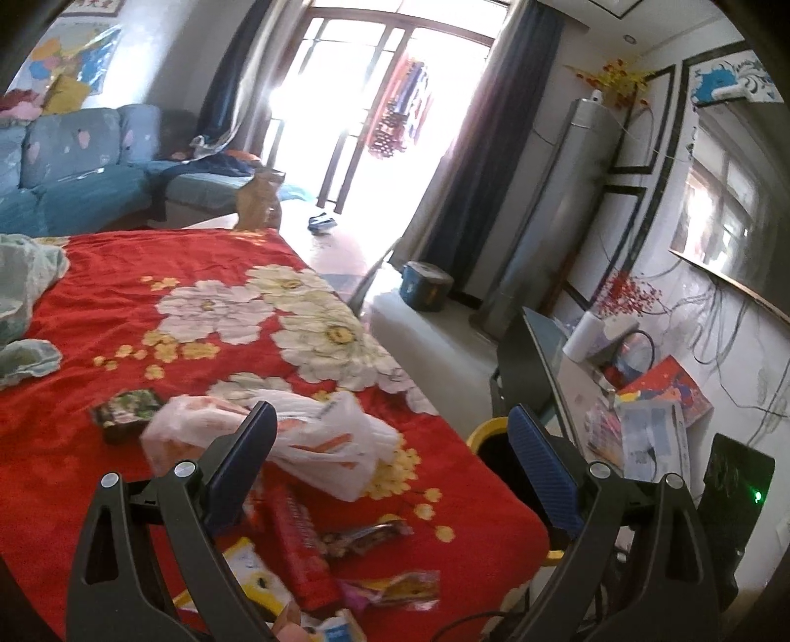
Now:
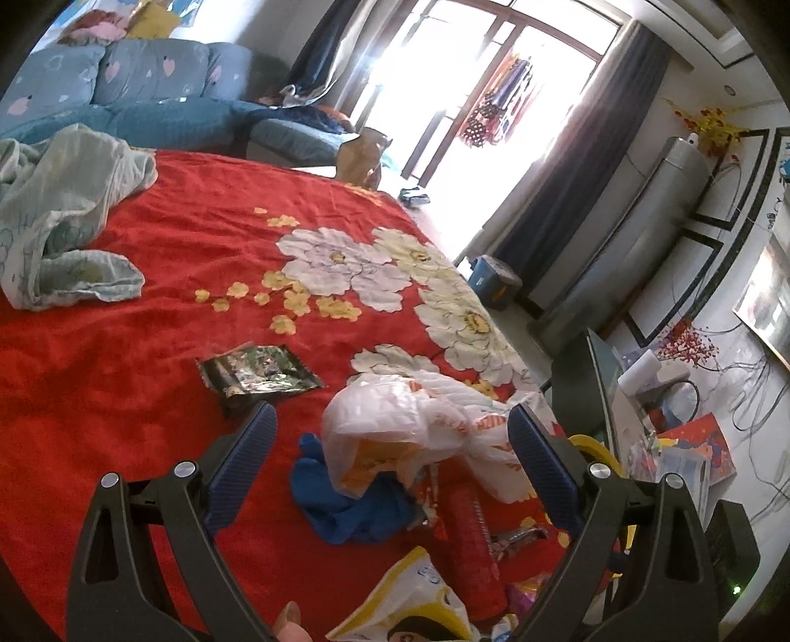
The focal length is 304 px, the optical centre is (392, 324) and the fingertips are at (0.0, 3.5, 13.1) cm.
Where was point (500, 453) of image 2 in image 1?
[302, 453]
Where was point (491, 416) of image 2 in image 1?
[288, 419]
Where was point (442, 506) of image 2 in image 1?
[265, 503]
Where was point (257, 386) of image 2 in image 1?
[127, 419]
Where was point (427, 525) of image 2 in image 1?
[245, 518]
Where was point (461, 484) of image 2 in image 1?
[277, 484]
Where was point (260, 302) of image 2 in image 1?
[139, 358]
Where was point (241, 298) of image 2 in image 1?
[125, 357]
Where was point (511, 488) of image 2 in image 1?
[350, 486]
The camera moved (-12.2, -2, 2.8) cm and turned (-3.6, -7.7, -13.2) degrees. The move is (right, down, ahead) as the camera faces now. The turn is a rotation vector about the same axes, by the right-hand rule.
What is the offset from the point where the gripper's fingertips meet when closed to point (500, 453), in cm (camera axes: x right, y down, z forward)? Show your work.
In image 1: (302, 453)
Lens distortion: too large to triangulate
Depth by eye ≈ 17.3 cm
Right of the camera ≈ 6.9 cm
Down from the camera ≈ 8.2 cm
Offset = (right, down, depth) − fingertips = (6.9, 8.2, 17.3) − (0.0, 3.5, 13.1) = (6.9, 4.7, 4.2) cm
Between the fingers? no
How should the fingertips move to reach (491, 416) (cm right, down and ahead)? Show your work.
In image 1: (288, 419)
Lens distortion: too large to triangulate
Depth by eye ≈ 18.1 cm
Right of the camera ≈ 6.3 cm
Down from the camera ≈ 5.9 cm
Offset = (right, down, depth) − fingertips = (6.3, 5.9, 18.1) − (0.0, 3.5, 13.1) = (6.3, 2.4, 5.0) cm
Between the fingers? no
